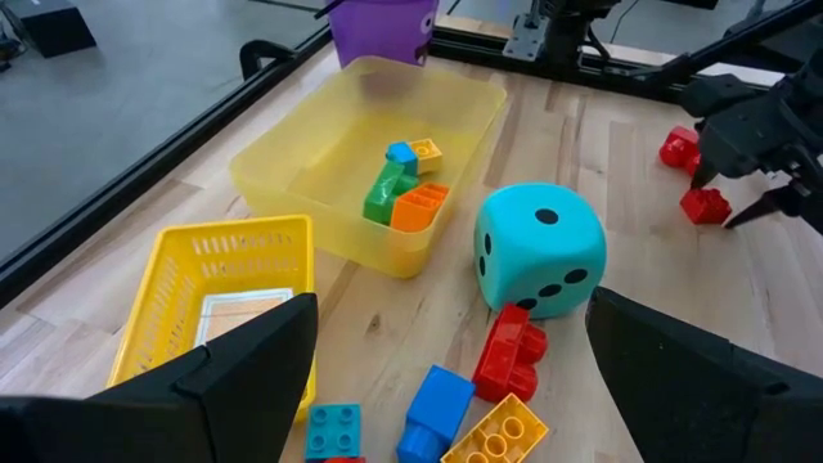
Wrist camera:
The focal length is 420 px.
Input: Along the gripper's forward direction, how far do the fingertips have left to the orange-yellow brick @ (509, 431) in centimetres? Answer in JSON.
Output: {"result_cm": 11.0}
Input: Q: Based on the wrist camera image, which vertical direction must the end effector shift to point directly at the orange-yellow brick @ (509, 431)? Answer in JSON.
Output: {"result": "down"}
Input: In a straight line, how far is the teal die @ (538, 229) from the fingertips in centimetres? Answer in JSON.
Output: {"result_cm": 20.2}
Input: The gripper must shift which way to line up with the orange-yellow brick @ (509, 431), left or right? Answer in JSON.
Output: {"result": "right"}
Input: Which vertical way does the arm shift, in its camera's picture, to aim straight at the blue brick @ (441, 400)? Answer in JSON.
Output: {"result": "down"}
